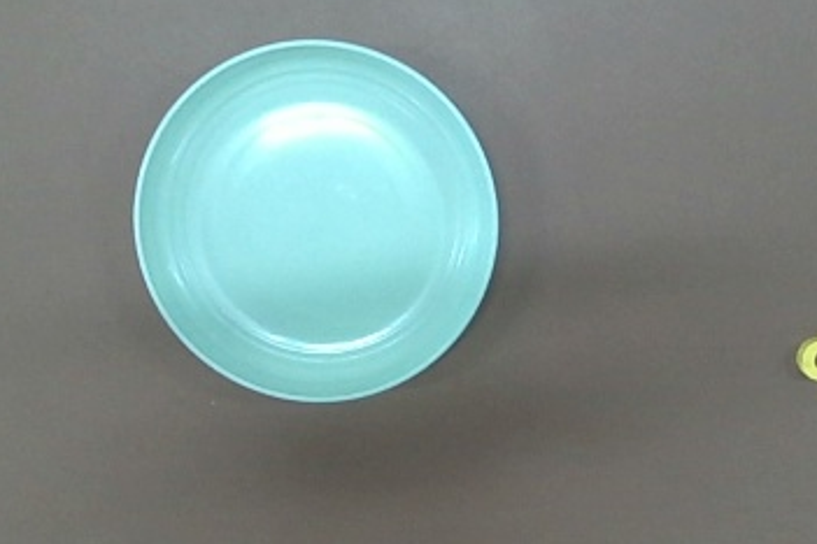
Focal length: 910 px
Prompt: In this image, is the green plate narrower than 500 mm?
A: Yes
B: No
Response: A

